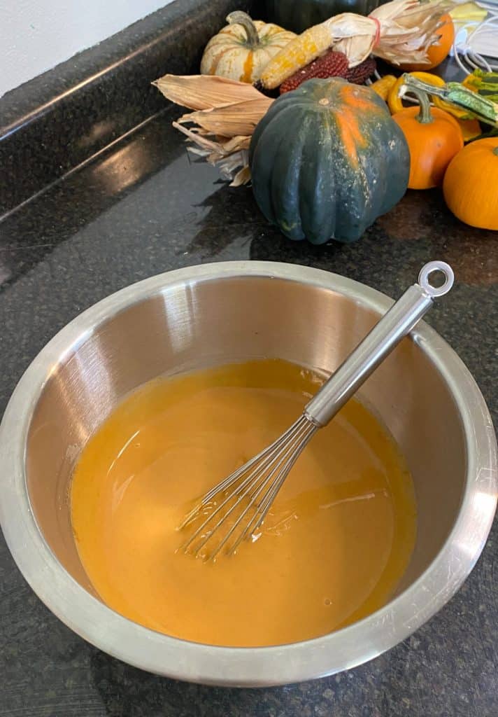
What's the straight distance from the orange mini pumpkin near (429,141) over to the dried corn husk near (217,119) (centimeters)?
16.3 centimetres.
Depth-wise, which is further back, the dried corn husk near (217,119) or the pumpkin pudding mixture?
The dried corn husk.
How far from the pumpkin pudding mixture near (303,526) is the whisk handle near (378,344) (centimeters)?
11.5 centimetres.
